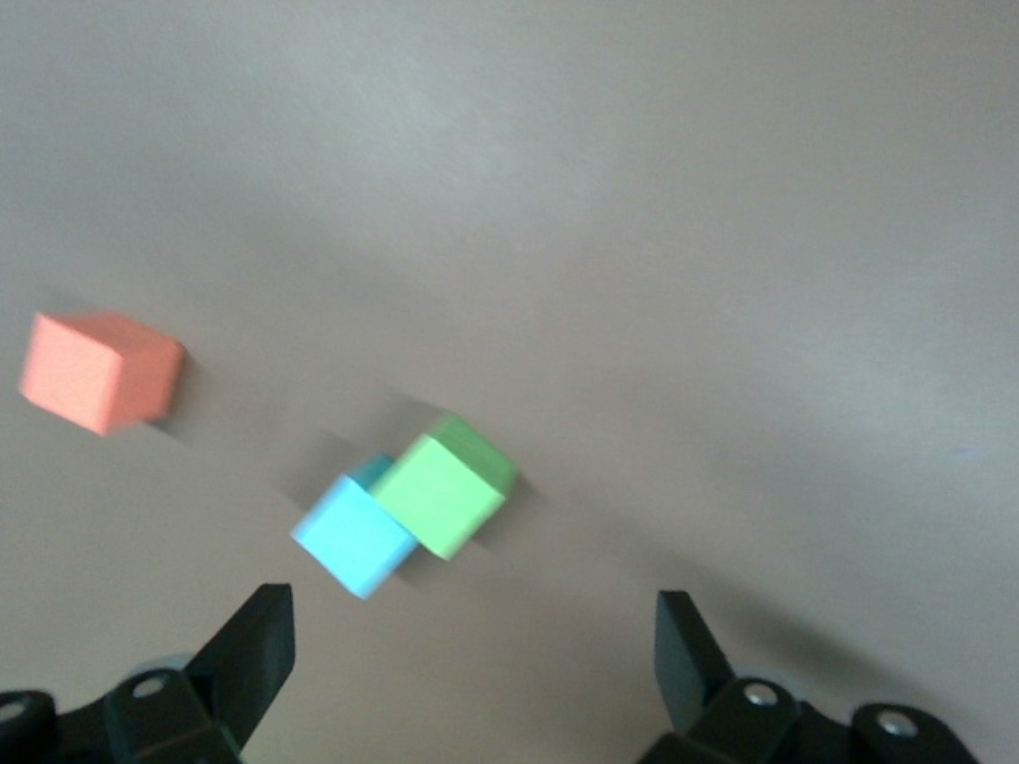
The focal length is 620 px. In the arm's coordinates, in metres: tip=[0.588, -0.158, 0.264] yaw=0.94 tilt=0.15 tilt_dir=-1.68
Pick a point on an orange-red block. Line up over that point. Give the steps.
Orange-red block: pixel (101, 370)
Where the gripper would land: (549, 416)
Error right in the picture ≈ -0.290 m
Error up in the picture ≈ 0.042 m
Picture right, in the arm's axes = (cos(yaw), sin(yaw)) = (cos(0.94), sin(0.94)) = (0.590, 0.808)
Picture up, in the arm's axes = (-sin(yaw), cos(yaw)) = (-0.808, 0.590)
Move = error right × picture right + error up × picture up = -0.290 × (0.590, 0.808) + 0.042 × (-0.808, 0.590) = (-0.205, -0.210) m
Goal = tip + move = (0.588, -0.158) + (-0.205, -0.210) = (0.383, -0.368) m
Distance to move = √((-0.205)² + (-0.210)²) = 0.293 m
Lined up before the move (within 0.02 m)? 0.293 ≥ 0.02, so no
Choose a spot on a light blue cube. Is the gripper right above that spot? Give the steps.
Light blue cube: pixel (347, 532)
Where the gripper would land: (549, 416)
Error right in the picture ≈ -0.128 m
Error up in the picture ≈ -0.066 m
Picture right, in the arm's axes = (cos(yaw), sin(yaw)) = (cos(0.94), sin(0.94)) = (0.590, 0.808)
Picture up, in the arm's axes = (-sin(yaw), cos(yaw)) = (-0.808, 0.590)
Move = error right × picture right + error up × picture up = -0.128 × (0.590, 0.808) + (-0.066) × (-0.808, 0.590) = (-0.022, -0.142) m
Goal = tip + move = (0.588, -0.158) + (-0.022, -0.142) = (0.566, -0.300) m
Distance to move = √((-0.022)² + (-0.142)²) = 0.144 m
Lined up (within 0.02 m)? 0.144 ≥ 0.02, so no
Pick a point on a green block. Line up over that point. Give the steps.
Green block: pixel (454, 433)
Where the gripper would land: (549, 416)
Error right in the picture ≈ -0.060 m
Error up in the picture ≈ -0.006 m
Picture right, in the arm's axes = (cos(yaw), sin(yaw)) = (cos(0.94), sin(0.94)) = (0.590, 0.808)
Picture up, in the arm's axes = (-sin(yaw), cos(yaw)) = (-0.808, 0.590)
Move = error right × picture right + error up × picture up = -0.060 × (0.590, 0.808) + (-0.006) × (-0.808, 0.590) = (-0.031, -0.052) m
Goal = tip + move = (0.588, -0.158) + (-0.031, -0.052) = (0.557, -0.210) m
Distance to move = √((-0.031)² + (-0.052)²) = 0.061 m
Lined up before the move (within 0.02 m)? 0.061 ≥ 0.02, so no
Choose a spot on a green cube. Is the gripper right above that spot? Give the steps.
Green cube: pixel (451, 481)
Where the gripper would land: (549, 416)
Error right in the picture ≈ -0.057 m
Error up in the picture ≈ -0.029 m
Picture right, in the arm's axes = (cos(yaw), sin(yaw)) = (cos(0.94), sin(0.94)) = (0.590, 0.808)
Picture up, in the arm's axes = (-sin(yaw), cos(yaw)) = (-0.808, 0.590)
Move = error right × picture right + error up × picture up = -0.057 × (0.590, 0.808) + (-0.029) × (-0.808, 0.590) = (-0.010, -0.063) m
Goal = tip + move = (0.588, -0.158) + (-0.010, -0.063) = (0.578, -0.221) m
Distance to move = √((-0.010)² + (-0.063)²) = 0.064 m
Lined up (within 0.02 m)? 0.064 ≥ 0.02, so no
